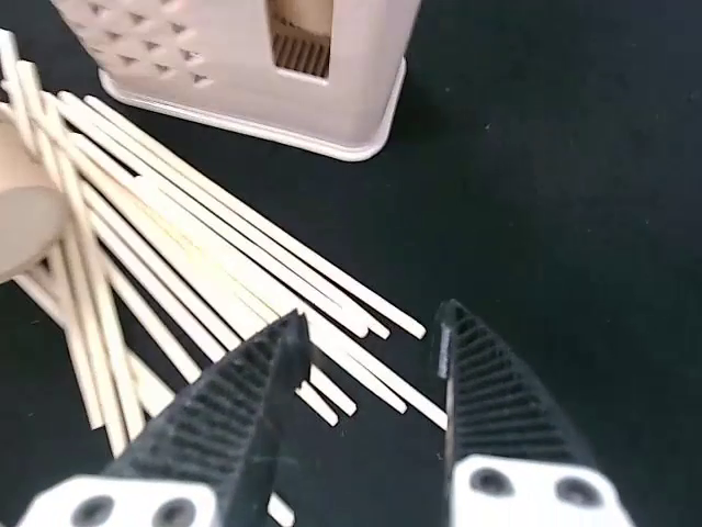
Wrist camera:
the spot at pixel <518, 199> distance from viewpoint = 0.239 meters.
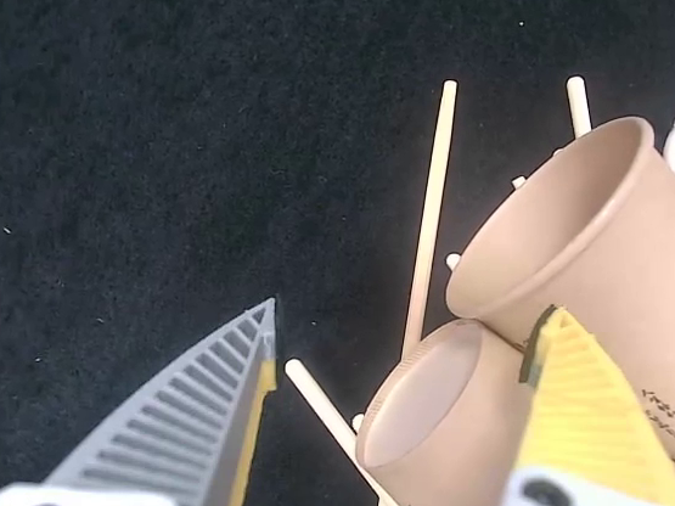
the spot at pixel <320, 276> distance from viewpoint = 0.192 meters.
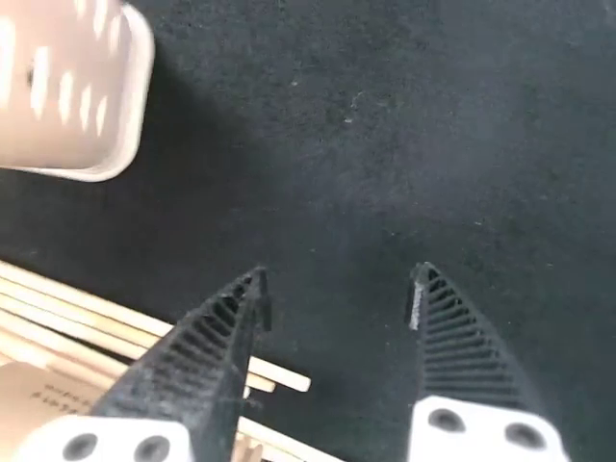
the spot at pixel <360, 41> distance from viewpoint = 0.187 meters.
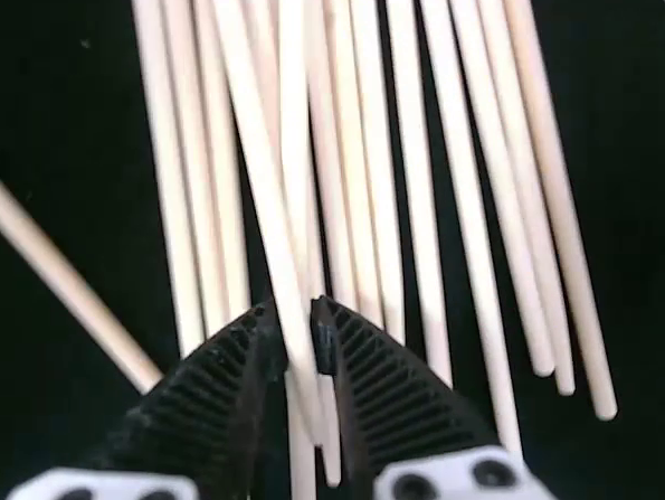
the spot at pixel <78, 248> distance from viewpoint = 0.125 meters.
